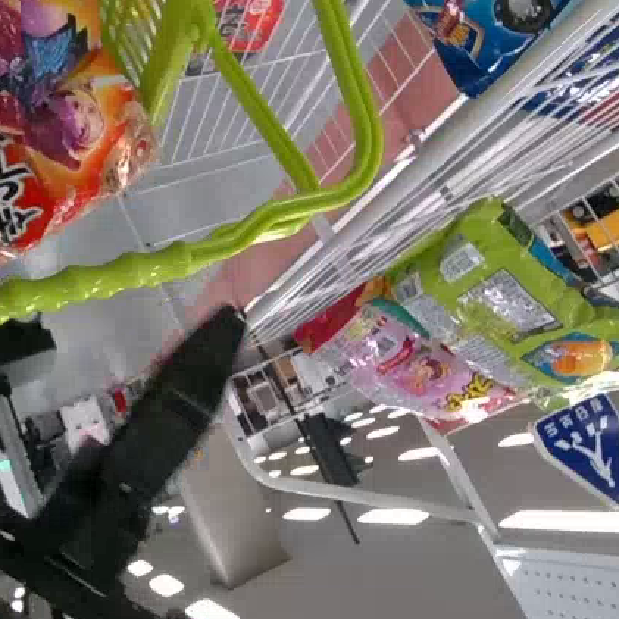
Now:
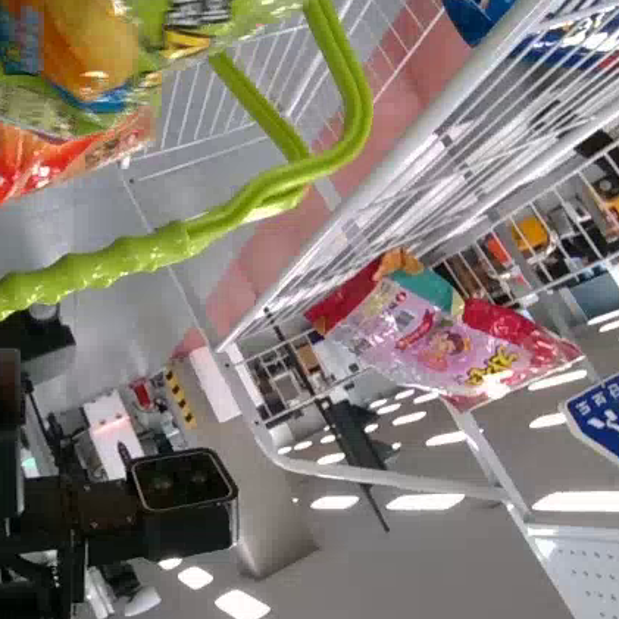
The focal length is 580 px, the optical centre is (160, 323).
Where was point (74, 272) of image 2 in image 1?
moved
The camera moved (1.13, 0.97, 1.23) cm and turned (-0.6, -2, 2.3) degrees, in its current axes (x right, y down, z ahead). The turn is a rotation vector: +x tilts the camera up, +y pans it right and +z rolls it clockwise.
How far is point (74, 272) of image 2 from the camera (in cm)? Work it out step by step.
Match in image 1: it moved, so can't triangulate
Depth by eye ≈ 17.2 cm
